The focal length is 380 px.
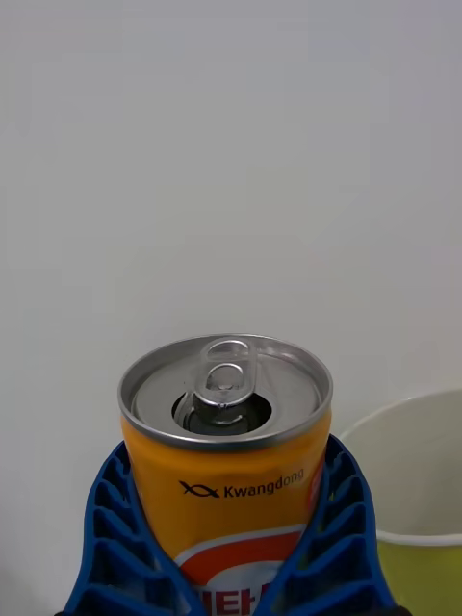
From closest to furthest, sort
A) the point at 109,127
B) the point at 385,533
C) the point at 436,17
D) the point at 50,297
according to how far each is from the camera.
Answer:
the point at 385,533
the point at 436,17
the point at 109,127
the point at 50,297

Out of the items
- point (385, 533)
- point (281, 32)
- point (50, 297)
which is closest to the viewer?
point (385, 533)

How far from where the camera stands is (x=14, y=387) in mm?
551

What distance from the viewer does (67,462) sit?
55.5 centimetres

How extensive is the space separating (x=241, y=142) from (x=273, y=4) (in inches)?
5.33

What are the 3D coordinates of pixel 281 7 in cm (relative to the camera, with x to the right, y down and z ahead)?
(5.2, -30.3, 37.5)

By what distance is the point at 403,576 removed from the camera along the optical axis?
26.3 centimetres

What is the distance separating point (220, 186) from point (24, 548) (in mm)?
674

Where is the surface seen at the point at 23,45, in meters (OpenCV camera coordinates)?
(-0.254, -0.325, 0.462)

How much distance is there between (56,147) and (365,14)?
0.371 meters

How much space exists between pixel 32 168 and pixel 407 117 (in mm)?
442

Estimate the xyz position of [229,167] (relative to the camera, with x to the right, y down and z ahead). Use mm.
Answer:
(0, -154, 412)

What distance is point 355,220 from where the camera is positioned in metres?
0.379

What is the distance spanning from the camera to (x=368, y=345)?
0.396m

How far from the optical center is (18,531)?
0.627 meters

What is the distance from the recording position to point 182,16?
404mm

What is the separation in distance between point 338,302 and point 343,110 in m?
0.193

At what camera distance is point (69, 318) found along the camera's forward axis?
504 millimetres

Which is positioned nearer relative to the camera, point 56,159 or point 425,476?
point 425,476

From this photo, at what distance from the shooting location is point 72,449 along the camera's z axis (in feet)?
1.791

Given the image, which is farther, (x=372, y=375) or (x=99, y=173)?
(x=99, y=173)

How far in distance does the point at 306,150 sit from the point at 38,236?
1.159ft

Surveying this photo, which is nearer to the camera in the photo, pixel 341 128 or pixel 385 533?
pixel 385 533
